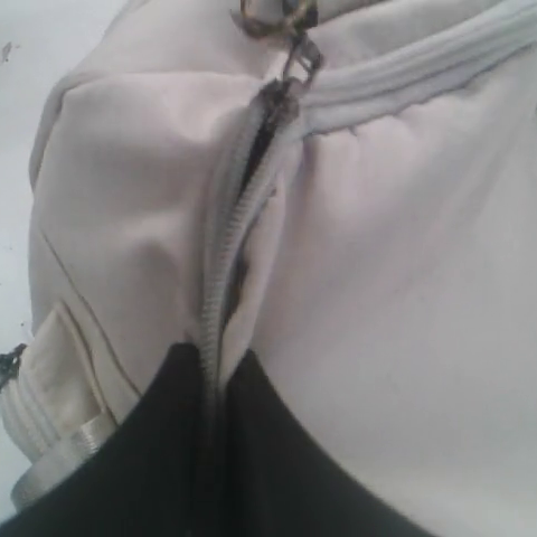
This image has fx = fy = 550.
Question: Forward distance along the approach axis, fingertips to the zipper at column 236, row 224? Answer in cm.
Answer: 0.8 cm

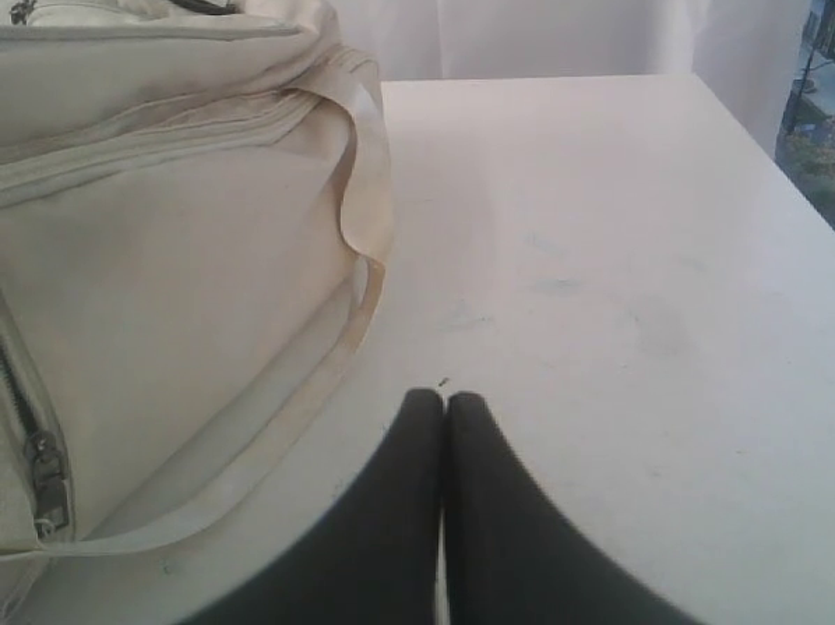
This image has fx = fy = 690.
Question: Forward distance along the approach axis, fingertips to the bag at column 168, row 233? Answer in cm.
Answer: 13.4 cm

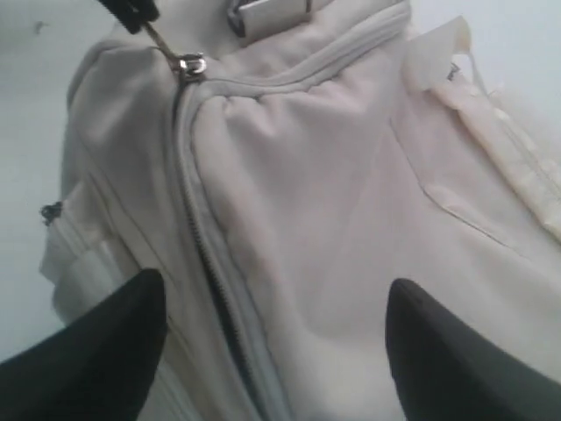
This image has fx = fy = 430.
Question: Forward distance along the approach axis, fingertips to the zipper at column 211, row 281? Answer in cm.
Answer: 4.7 cm

